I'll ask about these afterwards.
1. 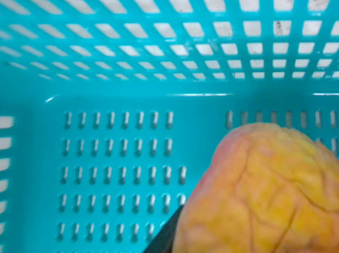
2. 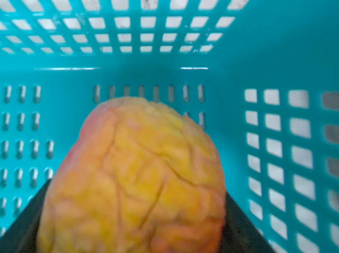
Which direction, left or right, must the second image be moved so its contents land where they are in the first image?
Right.
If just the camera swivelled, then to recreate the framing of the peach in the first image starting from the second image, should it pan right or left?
Left.
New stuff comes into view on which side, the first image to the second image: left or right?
Right.
